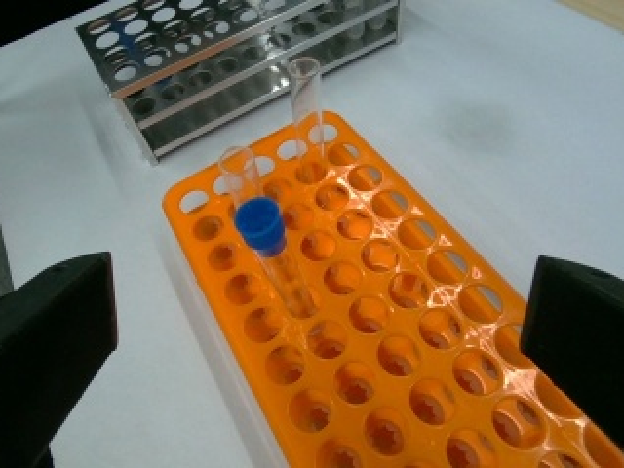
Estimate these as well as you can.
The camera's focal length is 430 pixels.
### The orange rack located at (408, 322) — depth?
Approximately 19.6 cm.

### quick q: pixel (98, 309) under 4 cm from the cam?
No.

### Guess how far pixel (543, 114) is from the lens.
32.3 cm or so.

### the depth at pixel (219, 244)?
Somewhere near 22.7 cm.

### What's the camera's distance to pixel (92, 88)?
That's 39.3 cm.

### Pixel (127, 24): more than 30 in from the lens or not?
No.

